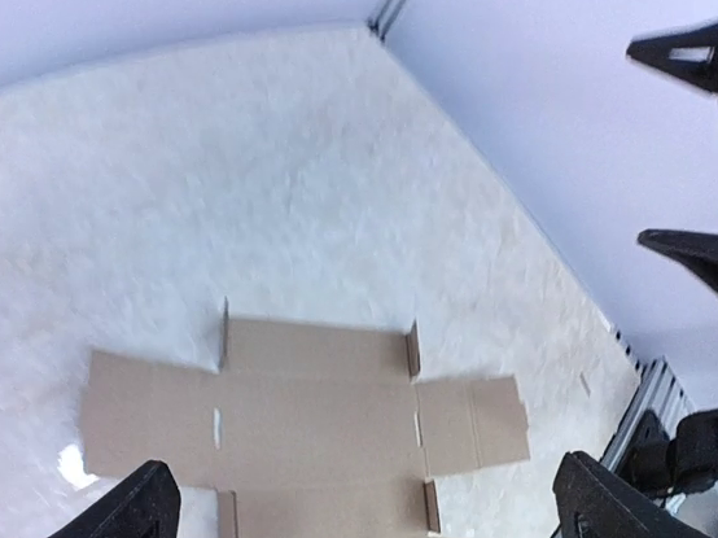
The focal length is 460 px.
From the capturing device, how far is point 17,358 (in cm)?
27.7

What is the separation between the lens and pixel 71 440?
10.70 inches

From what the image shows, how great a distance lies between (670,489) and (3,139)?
813mm

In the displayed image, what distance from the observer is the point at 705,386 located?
22.36 inches

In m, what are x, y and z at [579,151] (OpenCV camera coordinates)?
(0.315, -0.167, 0.586)

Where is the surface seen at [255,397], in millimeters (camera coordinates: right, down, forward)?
(-82, 102, 349)

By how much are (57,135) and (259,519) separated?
0.394 metres

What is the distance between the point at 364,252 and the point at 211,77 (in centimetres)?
27.5

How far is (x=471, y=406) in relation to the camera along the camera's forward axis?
0.428 metres

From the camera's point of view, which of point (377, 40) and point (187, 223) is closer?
point (187, 223)

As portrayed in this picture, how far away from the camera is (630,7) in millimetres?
445

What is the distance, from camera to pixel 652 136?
0.500 meters

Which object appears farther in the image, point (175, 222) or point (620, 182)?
point (620, 182)

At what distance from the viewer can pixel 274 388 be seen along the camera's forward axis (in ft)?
1.176

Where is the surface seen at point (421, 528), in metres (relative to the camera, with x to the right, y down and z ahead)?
(0.054, 0.223, 0.349)

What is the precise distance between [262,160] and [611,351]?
20.20 inches

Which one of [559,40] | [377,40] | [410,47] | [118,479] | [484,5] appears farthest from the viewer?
[410,47]

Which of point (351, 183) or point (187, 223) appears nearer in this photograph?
point (187, 223)

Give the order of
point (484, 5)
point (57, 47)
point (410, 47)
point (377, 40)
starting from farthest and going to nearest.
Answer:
point (410, 47)
point (377, 40)
point (484, 5)
point (57, 47)

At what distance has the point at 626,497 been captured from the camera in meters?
0.069

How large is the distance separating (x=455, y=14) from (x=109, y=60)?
51.0cm

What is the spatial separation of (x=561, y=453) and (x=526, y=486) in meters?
0.069

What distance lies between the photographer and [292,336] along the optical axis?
0.387 meters
